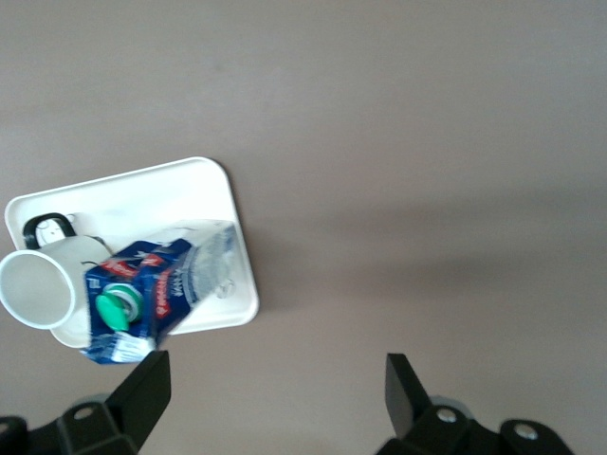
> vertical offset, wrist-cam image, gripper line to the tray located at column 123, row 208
up: 5.1 centimetres
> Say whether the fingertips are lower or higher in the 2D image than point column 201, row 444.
higher
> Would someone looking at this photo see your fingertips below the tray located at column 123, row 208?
yes
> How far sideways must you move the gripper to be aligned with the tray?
left: 22.0 centimetres
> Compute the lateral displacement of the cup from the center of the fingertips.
left: 31.4 centimetres
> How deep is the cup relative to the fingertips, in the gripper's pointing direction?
28.8 centimetres
